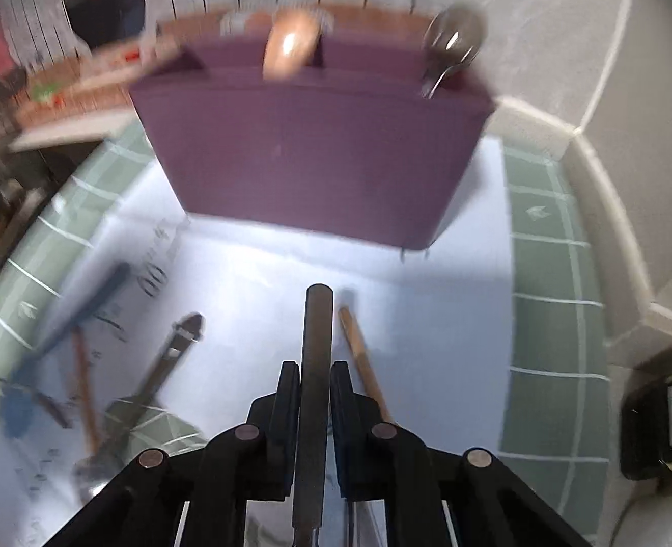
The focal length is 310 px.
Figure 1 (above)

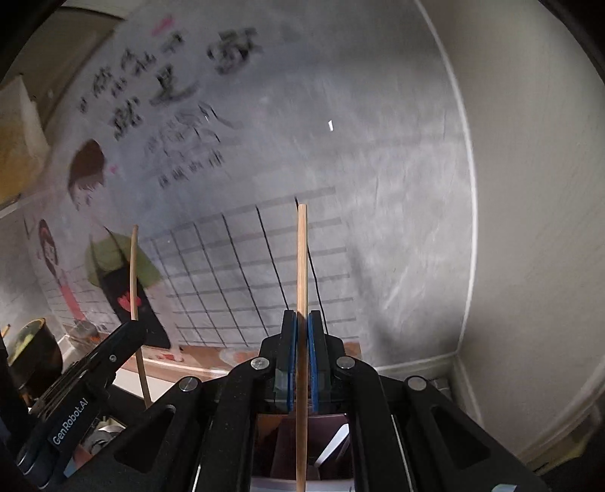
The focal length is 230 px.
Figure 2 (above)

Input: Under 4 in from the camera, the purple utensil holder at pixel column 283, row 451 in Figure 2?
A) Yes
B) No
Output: B) No
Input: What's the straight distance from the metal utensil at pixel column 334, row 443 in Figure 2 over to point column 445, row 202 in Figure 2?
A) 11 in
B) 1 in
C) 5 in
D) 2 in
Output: A) 11 in
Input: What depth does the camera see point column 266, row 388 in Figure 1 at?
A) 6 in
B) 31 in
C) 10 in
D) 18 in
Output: A) 6 in
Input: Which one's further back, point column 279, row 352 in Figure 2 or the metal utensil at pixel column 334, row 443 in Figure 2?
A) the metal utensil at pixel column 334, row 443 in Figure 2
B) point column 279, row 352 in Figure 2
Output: A) the metal utensil at pixel column 334, row 443 in Figure 2
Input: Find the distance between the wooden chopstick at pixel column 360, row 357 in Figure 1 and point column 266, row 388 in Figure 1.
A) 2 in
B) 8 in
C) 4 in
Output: A) 2 in
